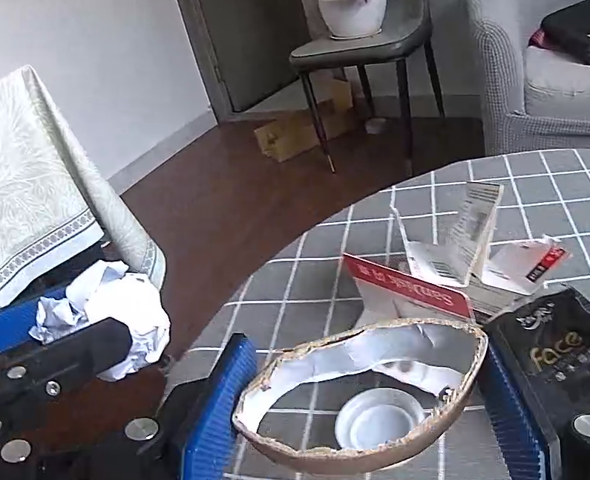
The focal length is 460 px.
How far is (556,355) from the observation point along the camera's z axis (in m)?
0.172

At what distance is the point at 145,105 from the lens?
2097 mm

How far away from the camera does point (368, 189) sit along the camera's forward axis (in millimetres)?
1413

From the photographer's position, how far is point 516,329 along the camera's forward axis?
18.5cm

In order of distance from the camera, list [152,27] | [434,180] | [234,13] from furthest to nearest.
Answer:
[234,13], [152,27], [434,180]

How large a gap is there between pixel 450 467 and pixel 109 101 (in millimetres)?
2137

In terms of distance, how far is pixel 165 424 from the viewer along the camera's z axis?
0.081 meters

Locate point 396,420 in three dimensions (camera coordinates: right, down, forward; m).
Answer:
(0.046, 0.086, 0.200)

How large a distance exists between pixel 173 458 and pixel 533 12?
55.89 inches

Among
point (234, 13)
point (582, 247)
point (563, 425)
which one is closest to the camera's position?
point (563, 425)

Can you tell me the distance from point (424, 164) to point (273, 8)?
1.691 meters

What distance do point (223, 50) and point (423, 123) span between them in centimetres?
127.5

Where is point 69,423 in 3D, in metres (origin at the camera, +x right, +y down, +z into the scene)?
(-0.565, 0.444, 0.956)

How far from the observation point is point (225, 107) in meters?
2.451

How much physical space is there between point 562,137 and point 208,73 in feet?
6.394

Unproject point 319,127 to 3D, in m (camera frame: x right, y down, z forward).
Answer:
(0.078, -0.378, 1.507)

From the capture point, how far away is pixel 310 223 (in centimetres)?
134.8

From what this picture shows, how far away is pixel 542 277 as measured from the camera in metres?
0.196

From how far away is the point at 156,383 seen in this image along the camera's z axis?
39.14 inches

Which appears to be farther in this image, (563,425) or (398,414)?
(398,414)

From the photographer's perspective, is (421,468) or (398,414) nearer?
(421,468)

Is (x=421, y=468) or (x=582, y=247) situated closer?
(x=421, y=468)

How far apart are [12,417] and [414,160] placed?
1.478 metres
